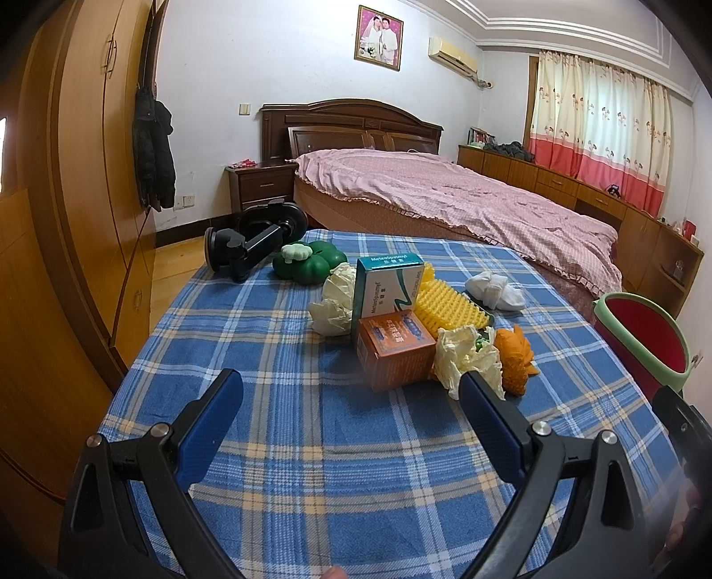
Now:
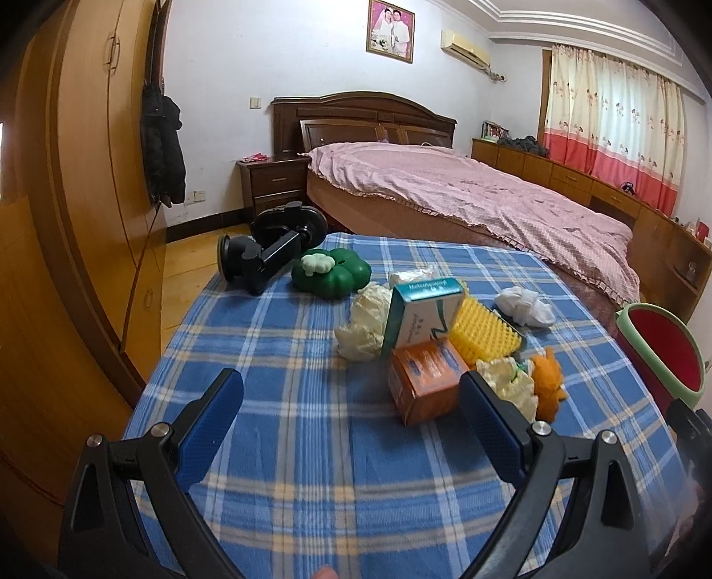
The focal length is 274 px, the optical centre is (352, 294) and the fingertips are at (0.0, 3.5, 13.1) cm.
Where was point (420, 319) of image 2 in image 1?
[382, 288]
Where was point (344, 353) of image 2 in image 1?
[317, 327]
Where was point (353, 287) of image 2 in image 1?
[328, 273]
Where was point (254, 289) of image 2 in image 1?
[237, 276]
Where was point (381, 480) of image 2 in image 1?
[349, 442]
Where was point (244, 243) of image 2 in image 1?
[229, 235]
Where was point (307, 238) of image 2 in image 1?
[288, 232]
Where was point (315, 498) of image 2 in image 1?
[285, 457]
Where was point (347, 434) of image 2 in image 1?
[318, 399]
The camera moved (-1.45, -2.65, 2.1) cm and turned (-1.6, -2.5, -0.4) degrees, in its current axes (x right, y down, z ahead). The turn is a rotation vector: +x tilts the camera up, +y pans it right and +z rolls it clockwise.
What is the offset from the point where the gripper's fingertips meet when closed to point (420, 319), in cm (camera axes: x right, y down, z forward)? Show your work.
Match in image 1: (382, 288)
Lens distortion: small
Without the rotation = (382, 288) rotated by (1.6, 2.5, 0.4) degrees = (394, 281)
Disparity in y = 281 − 319 = -38 px
Pixels from centre = 281 − 294 = -13 px
Depth = (focal length × move down − pixels from centre × move ahead) ÷ disparity = (274 × (-2.65) − (-13) × 2.1) ÷ (-38) = (-726.1 − (-27.3)) ÷ (-38) = -698.8 ÷ (-38) = 18.4 cm
Right of the camera = (x − centre x) × depth ÷ focal length = (420 − 352) × 18.4 ÷ 274 = 4.6 cm
Down from the camera = (y − centre y) × depth ÷ focal length = (319 − 294) × 18.4 ÷ 274 = 1.7 cm
From the fingertips = (right, down, depth) − fingertips = (4.6, 1.7, 18.4) − (0.0, 3.5, 13.1) = (4.6, -1.8, 5.3) cm
Would the fingertips close on that exact spot? no
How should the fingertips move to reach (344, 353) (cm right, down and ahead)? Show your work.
Match in image 1: (317, 327)
Lens distortion: small
Without the rotation = (317, 327) rotated by (1.6, 2.5, 0.4) degrees = (329, 319)
Disparity in y = 319 − 353 = -34 px
Pixels from centre = 319 − 294 = 25 px
Depth = (focal length × move down − pixels from centre × move ahead) ÷ disparity = (274 × (-2.65) − 25 × 2.1) ÷ (-34) = (-726.1 − 52.5) ÷ (-34) = -778.6 ÷ (-34) = 22.9 cm
Right of the camera = (x − centre x) × depth ÷ focal length = (344 − 352) × 22.9 ÷ 274 = -0.7 cm
Down from the camera = (y − centre y) × depth ÷ focal length = (353 − 294) × 22.9 ÷ 274 = 4.9 cm
From the fingertips = (right, down, depth) − fingertips = (-0.7, 4.9, 22.9) − (0.0, 3.5, 13.1) = (-0.7, 1.4, 9.8) cm
Would the fingertips close on that exact spot? no
